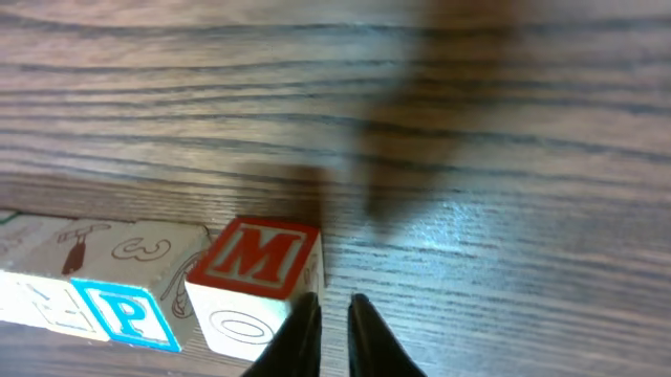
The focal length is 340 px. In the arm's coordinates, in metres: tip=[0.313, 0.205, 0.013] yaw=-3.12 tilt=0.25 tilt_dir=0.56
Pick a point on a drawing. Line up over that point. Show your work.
Drawing: at (127, 250)
Spot straight below the gripper: (346, 259)
Gap right in the picture ≈ -0.072 m
Gap up in the picture ≈ 0.002 m
Picture right, in the arm's axes = (cos(yaw), sin(yaw)) = (cos(-3.12), sin(-3.12)) = (-1.000, -0.022)
Picture up, in the arm's axes = (-sin(yaw), cos(yaw)) = (0.022, -1.000)
Move = gap right × picture right + gap up × picture up = -0.072 × (-1.000, -0.022) + 0.002 × (0.022, -1.000) = (0.072, 0.000) m
New position = tip + move = (0.313, 0.205) + (0.072, 0.000) = (0.385, 0.205) m
Length of the move = √(0.072² + 0.000²) = 0.072 m
Lined up before the move (within 0.02 m)? 0.072 ≥ 0.02, so no
